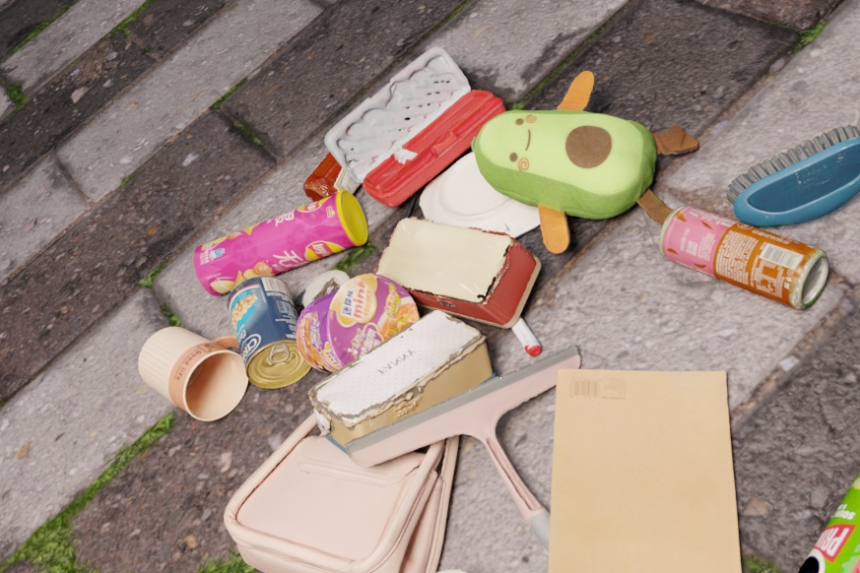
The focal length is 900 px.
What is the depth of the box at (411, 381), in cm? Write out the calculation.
Edge pixels: (316, 418), (483, 335)
Physical size ~ 17.9 cm
Size in the image = sqrt((483 - 316)**2 + (418 - 335)**2) = 186 px
Depth = focal length * physical size / size in the image = 900 * 17.9 / 186 = 86.6 cm
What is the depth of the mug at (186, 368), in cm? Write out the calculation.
Edge pixels: (149, 336), (239, 402)
Physical size ~ 12.9 cm
Size in the image = sqrt((239 - 149)**2 + (402 - 336)**2) = 112 px
Depth = focal length * physical size / size in the image = 900 * 12.9 / 112 = 103.7 cm
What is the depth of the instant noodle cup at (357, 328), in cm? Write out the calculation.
Edge pixels: (300, 354), (406, 289)
Physical size ~ 13.0 cm
Size in the image = sqrt((406 - 300)**2 + (354 - 289)**2) = 124 px
Depth = focal length * physical size / size in the image = 900 * 13.0 / 124 = 94.4 cm
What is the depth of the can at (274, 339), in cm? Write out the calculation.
Edge pixels: (253, 278), (284, 387)
Physical size ~ 12.8 cm
Size in the image = sqrt((284 - 253)**2 + (387 - 278)**2) = 113 px
Depth = focal length * physical size / size in the image = 900 * 12.8 / 113 = 101.9 cm
